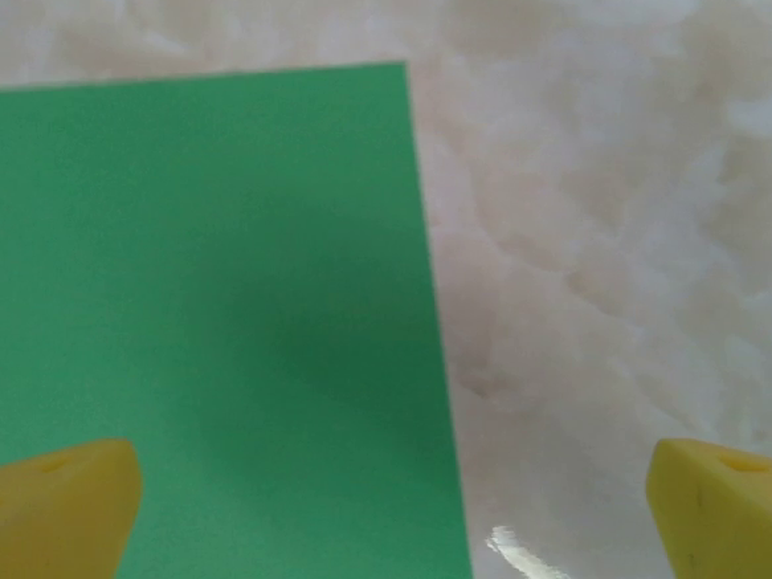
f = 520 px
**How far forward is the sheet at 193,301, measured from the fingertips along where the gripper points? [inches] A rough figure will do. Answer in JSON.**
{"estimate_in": 2}

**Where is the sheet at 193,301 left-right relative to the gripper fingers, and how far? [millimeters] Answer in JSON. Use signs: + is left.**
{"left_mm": 55}

